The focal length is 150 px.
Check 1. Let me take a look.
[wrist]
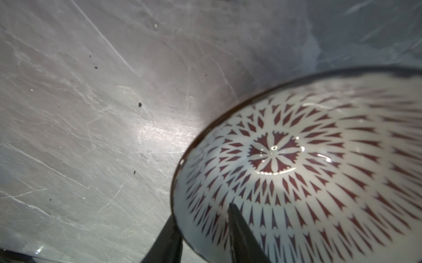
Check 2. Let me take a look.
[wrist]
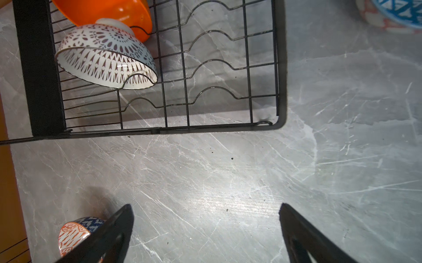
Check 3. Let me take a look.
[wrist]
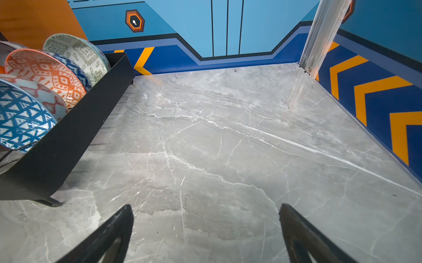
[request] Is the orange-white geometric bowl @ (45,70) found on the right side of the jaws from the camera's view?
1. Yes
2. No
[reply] 2.
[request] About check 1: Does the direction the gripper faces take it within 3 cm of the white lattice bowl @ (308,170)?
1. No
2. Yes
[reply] 1.
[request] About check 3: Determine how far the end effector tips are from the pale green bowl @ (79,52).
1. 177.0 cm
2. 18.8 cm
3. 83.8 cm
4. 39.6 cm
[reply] 4.
